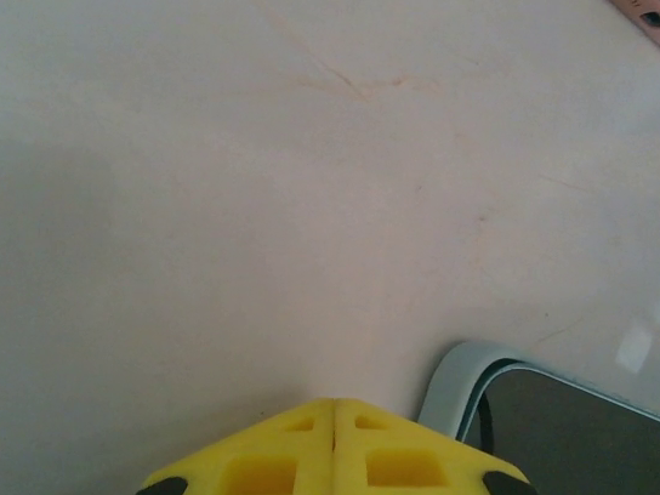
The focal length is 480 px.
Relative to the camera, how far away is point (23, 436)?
0.071 m

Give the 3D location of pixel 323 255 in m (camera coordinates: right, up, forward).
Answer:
(-0.001, -0.002, 0.098)

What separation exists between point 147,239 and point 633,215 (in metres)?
0.165

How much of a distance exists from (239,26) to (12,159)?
4.3cm

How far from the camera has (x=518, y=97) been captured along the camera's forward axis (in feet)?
0.423

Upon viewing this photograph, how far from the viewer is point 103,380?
0.076 meters

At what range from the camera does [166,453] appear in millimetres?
82

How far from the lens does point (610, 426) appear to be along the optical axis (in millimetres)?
139

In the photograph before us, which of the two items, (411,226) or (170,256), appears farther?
(411,226)

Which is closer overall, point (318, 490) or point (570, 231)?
point (318, 490)

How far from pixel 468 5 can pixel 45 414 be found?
12.3 cm

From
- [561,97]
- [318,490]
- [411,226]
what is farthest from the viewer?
[561,97]

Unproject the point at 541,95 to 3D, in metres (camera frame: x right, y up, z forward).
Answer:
(0.060, 0.043, 0.135)

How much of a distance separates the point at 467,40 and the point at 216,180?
74mm

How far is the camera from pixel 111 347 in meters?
0.077

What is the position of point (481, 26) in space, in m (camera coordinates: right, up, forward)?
(0.038, 0.056, 0.119)

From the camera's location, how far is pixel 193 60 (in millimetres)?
81

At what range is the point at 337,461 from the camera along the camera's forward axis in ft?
0.219

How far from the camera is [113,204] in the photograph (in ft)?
0.247

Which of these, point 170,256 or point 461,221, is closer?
point 170,256

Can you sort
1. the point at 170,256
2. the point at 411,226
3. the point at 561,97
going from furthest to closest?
the point at 561,97 → the point at 411,226 → the point at 170,256

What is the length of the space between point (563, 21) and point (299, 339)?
12.0 cm

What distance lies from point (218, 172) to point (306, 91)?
24 millimetres
